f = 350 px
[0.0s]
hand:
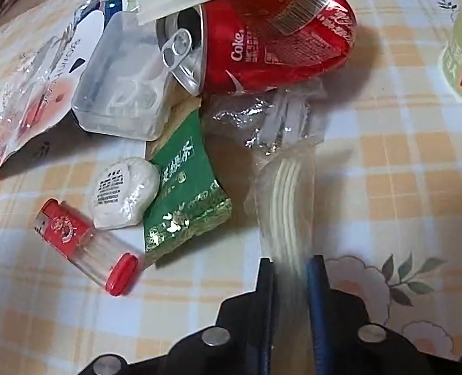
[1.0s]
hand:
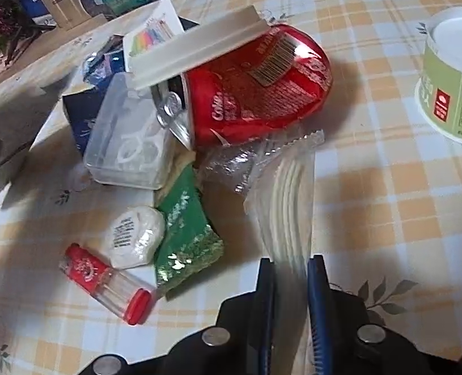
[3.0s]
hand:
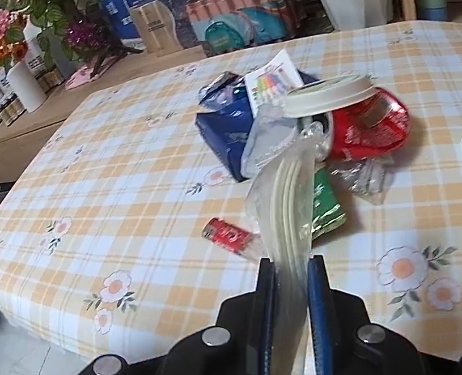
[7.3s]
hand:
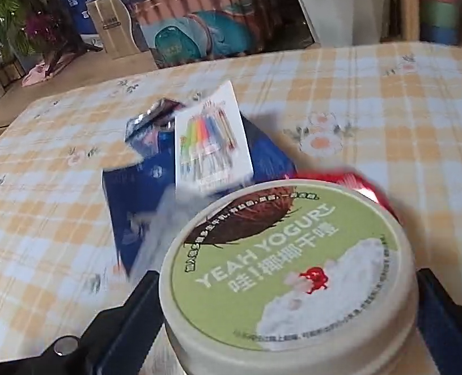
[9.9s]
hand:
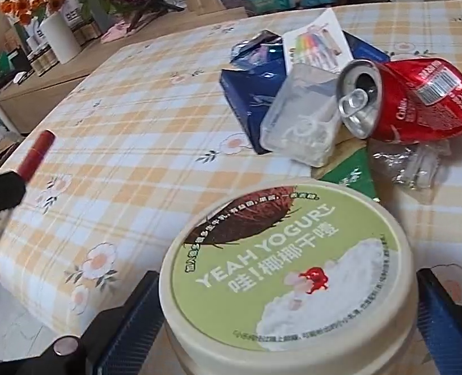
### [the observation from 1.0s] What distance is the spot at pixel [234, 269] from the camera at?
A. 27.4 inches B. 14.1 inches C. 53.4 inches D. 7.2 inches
D. 7.2 inches

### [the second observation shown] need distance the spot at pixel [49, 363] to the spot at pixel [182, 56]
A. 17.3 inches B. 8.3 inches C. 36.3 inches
B. 8.3 inches

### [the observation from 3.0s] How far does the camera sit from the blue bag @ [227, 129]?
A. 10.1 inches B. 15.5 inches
B. 15.5 inches

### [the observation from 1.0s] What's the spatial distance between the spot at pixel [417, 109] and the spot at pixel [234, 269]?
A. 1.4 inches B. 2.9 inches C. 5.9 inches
C. 5.9 inches

